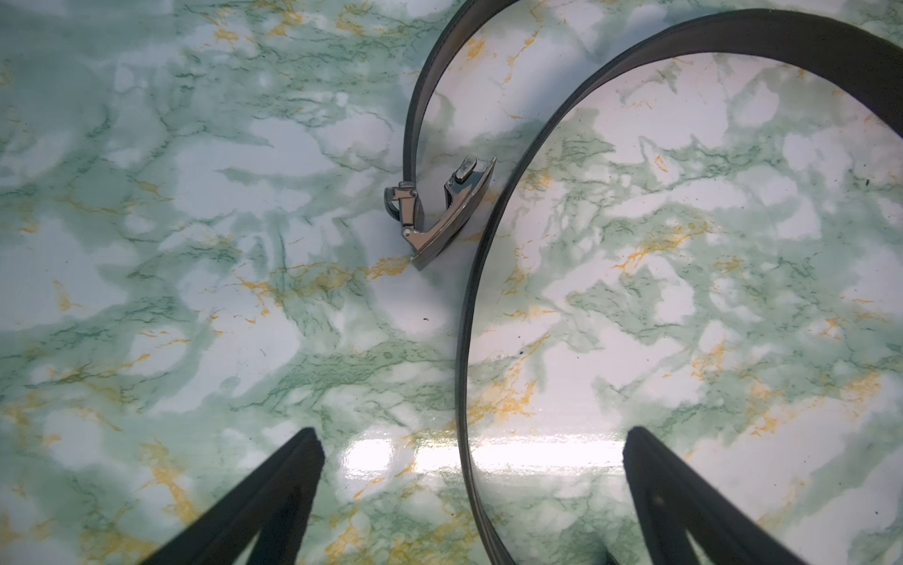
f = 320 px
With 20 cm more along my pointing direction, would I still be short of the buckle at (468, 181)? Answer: no
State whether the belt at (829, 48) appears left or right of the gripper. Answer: right
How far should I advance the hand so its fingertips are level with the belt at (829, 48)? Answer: ~19.8 cm
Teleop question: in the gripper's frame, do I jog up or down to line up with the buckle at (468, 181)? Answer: up
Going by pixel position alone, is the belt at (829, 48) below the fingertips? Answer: no
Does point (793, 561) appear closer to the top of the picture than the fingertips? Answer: no
